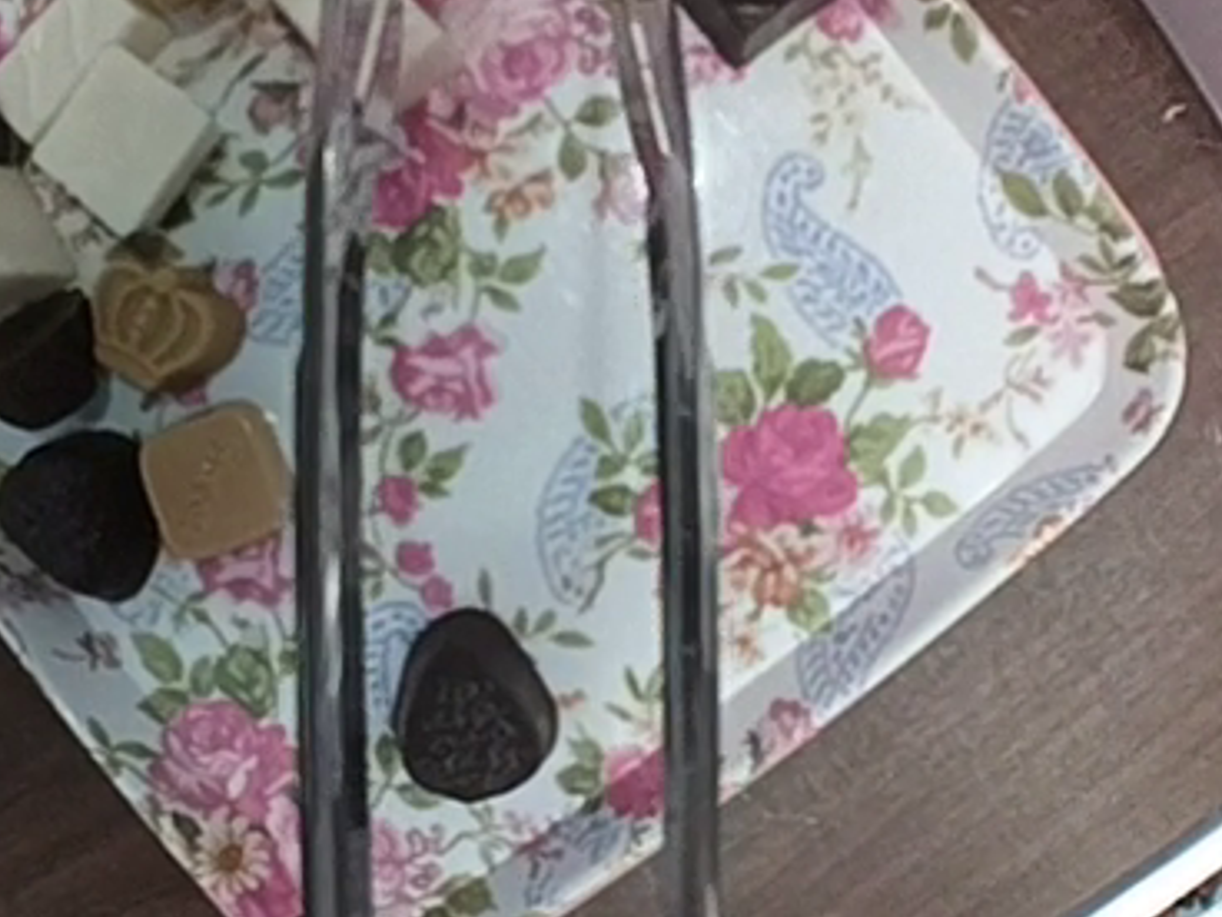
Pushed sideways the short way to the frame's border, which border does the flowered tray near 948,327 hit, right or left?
right

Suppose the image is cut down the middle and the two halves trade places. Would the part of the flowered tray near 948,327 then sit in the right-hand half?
no

